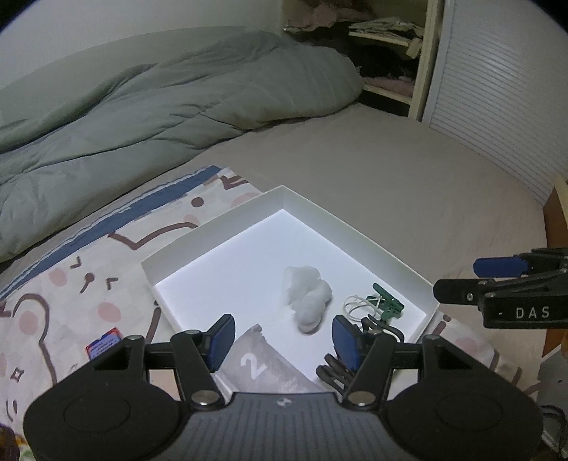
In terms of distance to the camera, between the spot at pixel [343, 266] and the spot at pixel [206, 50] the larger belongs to the spot at pixel [206, 50].
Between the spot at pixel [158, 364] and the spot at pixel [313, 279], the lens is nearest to the spot at pixel [158, 364].
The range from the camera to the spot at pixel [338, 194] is 21.5 in.
